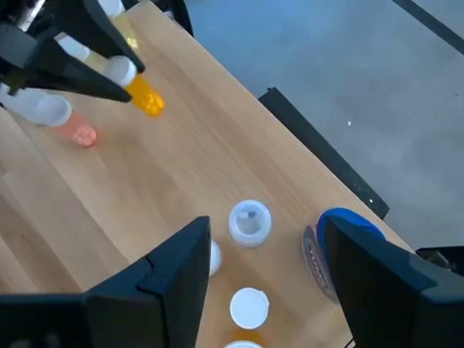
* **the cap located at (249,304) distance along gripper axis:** 7.2 centimeters
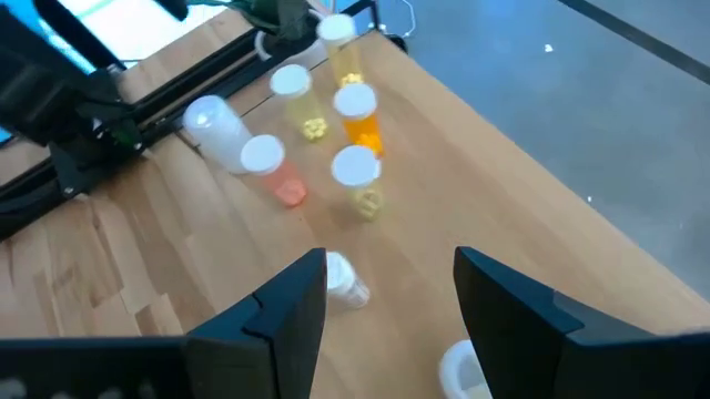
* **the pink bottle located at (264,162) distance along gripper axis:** 11.8 centimeters
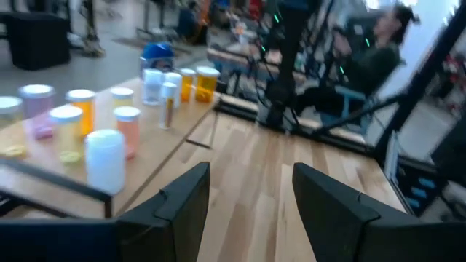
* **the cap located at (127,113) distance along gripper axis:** 15.5 centimeters
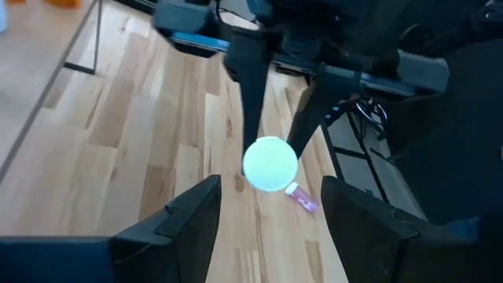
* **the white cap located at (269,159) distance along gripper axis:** 1.5 centimeters
